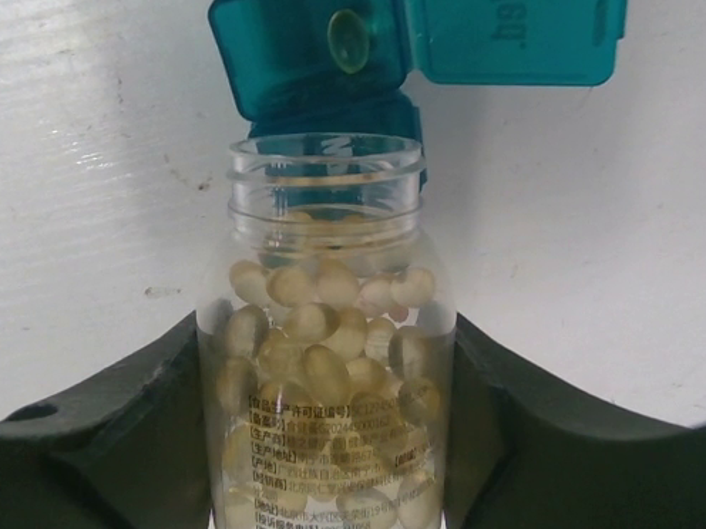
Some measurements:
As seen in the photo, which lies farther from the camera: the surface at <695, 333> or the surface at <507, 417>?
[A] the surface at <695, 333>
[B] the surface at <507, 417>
[A]
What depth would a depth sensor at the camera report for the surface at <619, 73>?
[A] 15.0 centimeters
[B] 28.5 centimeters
[A]
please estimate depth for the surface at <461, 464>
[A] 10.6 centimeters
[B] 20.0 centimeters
[A]
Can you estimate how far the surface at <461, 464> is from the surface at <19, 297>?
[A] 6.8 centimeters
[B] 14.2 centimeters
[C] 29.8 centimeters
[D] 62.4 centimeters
[B]
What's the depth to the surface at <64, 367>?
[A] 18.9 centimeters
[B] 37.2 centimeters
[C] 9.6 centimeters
[A]
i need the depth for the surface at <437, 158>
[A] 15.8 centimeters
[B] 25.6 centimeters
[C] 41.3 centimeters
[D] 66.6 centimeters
[A]
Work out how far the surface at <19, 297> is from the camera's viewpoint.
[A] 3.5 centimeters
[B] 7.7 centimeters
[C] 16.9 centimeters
[C]
